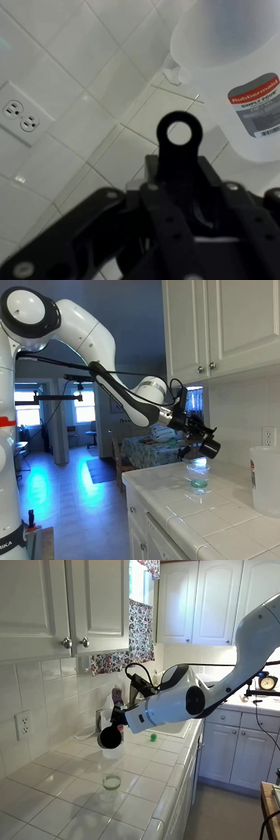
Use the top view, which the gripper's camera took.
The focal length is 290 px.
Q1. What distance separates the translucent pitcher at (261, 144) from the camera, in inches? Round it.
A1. Looks like 15 inches.

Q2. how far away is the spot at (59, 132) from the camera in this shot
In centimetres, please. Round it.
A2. The spot at (59, 132) sits about 56 centimetres away.

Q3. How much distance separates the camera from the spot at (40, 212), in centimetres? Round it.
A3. Estimated at 60 centimetres.

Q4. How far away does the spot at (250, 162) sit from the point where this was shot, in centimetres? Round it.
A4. Around 42 centimetres.

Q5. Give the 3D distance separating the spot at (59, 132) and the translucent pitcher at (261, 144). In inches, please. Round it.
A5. They're about 14 inches apart.

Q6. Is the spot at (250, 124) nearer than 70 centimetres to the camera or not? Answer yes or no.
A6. Yes.

